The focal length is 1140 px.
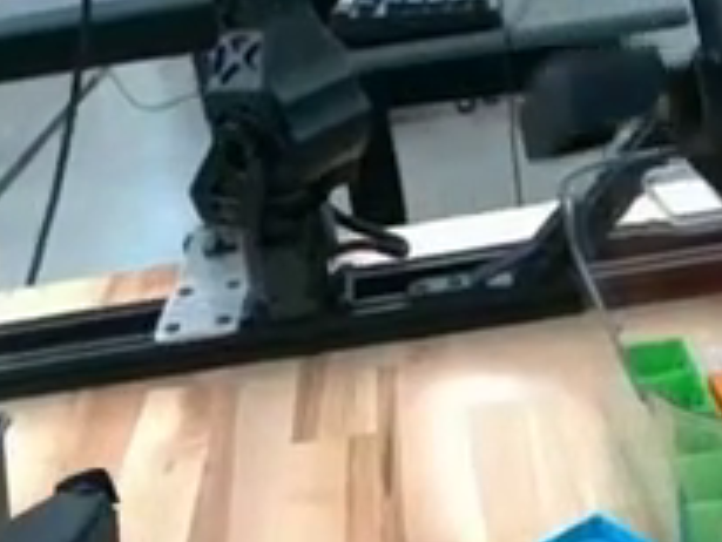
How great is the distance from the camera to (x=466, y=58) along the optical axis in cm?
105.1

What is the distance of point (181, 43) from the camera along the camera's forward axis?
1087mm

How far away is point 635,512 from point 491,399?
119 mm

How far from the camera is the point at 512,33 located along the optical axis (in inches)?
41.31

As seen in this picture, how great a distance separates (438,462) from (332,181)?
186 millimetres

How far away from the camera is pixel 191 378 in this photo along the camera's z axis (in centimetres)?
64.7

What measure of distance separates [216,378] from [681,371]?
0.895 ft

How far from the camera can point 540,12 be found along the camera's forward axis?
3.618 ft

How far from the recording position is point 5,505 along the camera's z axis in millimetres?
524

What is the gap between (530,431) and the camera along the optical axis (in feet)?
1.76

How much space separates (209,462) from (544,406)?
0.547 feet

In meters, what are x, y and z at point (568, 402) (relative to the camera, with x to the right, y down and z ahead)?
(0.101, 0.065, 0.556)

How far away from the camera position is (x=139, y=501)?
1.761 feet

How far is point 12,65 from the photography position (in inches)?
44.51

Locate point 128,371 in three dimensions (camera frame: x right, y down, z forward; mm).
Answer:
(-135, 59, 658)

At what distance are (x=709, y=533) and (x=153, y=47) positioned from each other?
0.84 m

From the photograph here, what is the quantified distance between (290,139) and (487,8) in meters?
0.52

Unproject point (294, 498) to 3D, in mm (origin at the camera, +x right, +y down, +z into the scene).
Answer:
(-31, 104, 519)
